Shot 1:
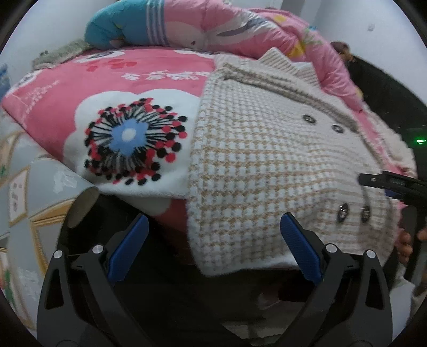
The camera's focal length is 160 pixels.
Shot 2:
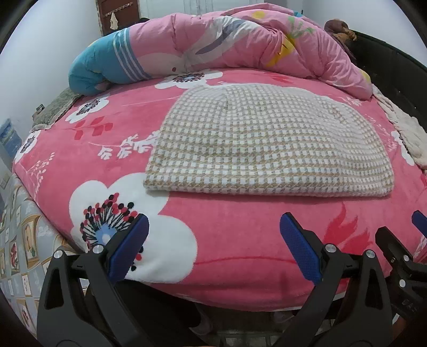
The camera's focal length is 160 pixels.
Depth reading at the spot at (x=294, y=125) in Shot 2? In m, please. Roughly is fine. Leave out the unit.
0.23
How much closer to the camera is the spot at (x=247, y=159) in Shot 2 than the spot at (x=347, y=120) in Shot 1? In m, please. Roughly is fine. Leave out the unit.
0.09
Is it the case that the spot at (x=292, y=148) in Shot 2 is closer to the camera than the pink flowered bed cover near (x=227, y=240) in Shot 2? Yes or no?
no
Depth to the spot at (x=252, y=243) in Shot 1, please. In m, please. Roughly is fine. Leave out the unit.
0.15
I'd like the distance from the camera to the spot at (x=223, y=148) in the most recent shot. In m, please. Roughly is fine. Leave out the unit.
0.24
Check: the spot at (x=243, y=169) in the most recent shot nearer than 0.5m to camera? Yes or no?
yes
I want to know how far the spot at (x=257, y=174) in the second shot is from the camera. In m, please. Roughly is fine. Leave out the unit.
0.21
